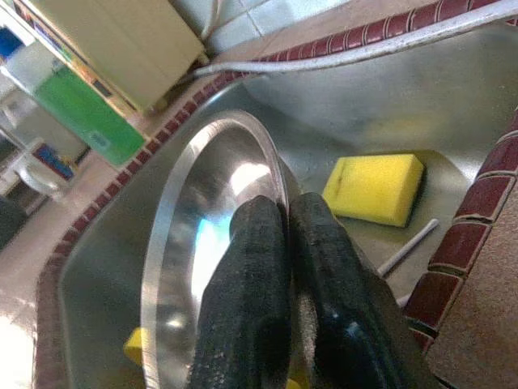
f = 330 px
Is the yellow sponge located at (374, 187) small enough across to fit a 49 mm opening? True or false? False
